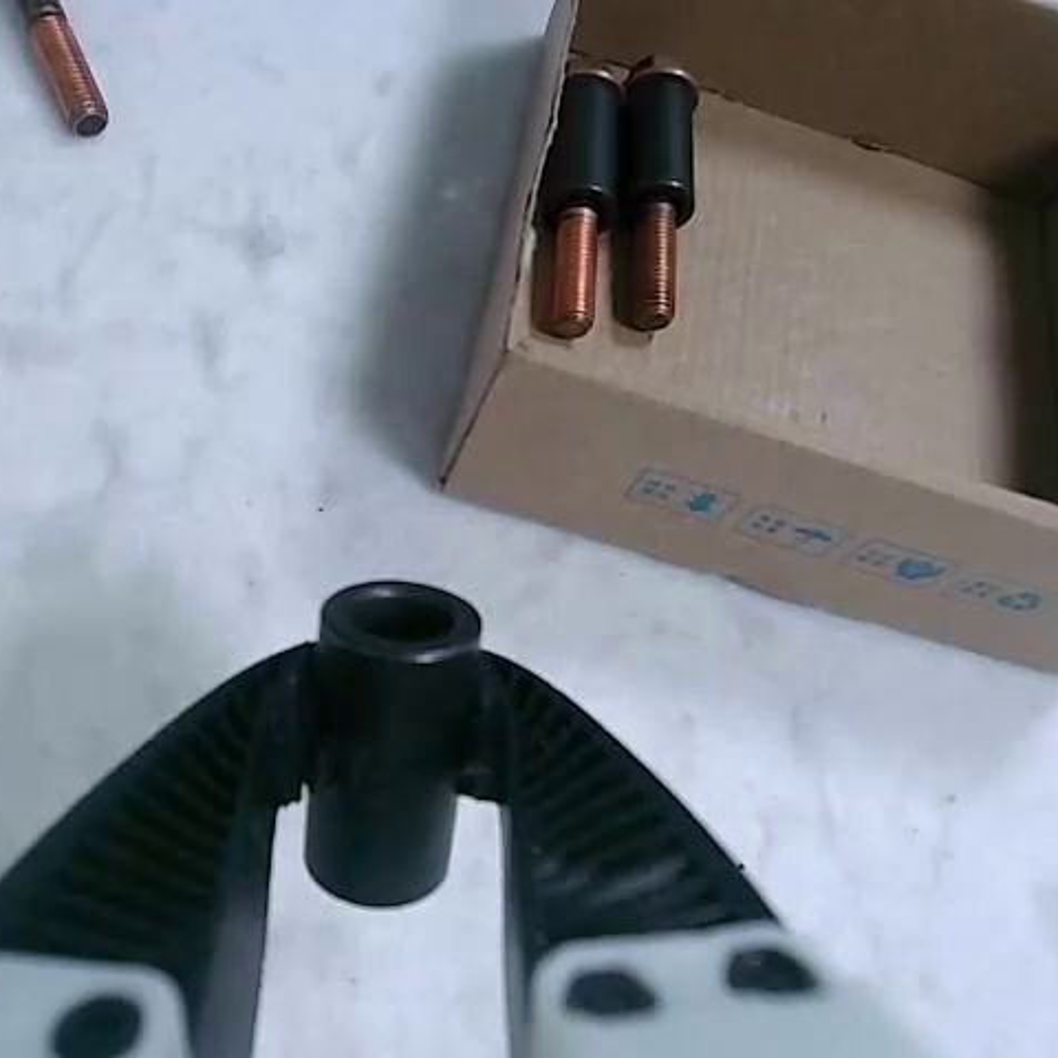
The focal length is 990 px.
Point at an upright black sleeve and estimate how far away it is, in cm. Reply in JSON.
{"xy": [393, 761], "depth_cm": 11.9}
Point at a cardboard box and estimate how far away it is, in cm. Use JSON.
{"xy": [757, 519], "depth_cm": 18.9}
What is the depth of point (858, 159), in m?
0.271
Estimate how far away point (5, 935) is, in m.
0.082
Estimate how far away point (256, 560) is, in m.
0.193
